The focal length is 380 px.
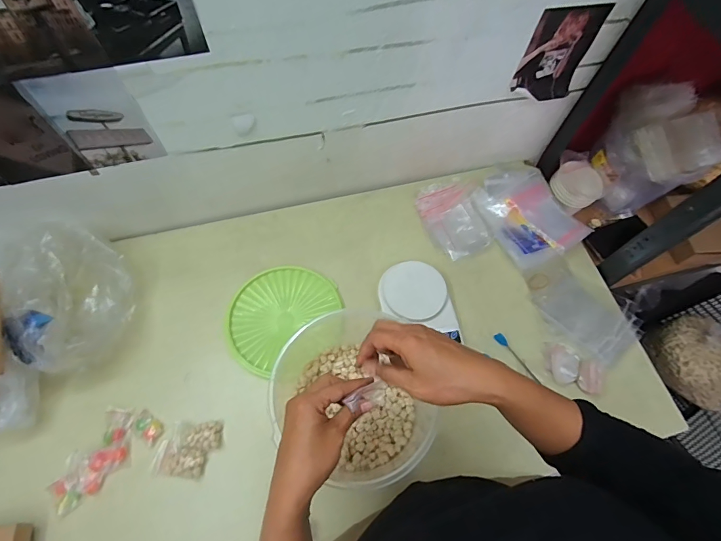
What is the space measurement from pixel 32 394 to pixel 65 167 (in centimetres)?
37.0

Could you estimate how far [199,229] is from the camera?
0.779 m

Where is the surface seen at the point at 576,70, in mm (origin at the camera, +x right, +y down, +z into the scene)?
(381, -353, 671)

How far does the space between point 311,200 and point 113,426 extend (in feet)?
1.727

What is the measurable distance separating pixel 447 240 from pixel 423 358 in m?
0.441

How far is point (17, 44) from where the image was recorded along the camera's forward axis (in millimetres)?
422

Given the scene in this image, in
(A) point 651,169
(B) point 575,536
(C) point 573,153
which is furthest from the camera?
(C) point 573,153

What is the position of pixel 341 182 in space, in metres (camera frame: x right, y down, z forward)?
(-0.038, -0.176, 0.762)

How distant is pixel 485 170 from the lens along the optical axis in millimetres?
808

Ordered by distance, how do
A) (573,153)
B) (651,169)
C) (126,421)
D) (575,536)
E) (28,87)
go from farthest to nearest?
(573,153) → (651,169) → (126,421) → (28,87) → (575,536)

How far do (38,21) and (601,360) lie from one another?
3.036 ft

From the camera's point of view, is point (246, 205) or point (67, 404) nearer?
point (67, 404)

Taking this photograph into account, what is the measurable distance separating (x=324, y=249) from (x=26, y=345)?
1.646 ft

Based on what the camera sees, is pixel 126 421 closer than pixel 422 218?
Yes

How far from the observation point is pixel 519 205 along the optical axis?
77.5 centimetres

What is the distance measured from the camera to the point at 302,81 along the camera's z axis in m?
0.561

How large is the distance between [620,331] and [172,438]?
0.799m

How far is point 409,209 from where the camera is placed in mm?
810

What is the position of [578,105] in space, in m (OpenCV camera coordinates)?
(0.423, -0.320, 0.738)

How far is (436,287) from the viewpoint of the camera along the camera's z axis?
70.5cm

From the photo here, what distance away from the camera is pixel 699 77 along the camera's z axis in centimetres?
73.0

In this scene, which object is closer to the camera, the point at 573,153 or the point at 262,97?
the point at 262,97

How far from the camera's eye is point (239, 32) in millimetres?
478
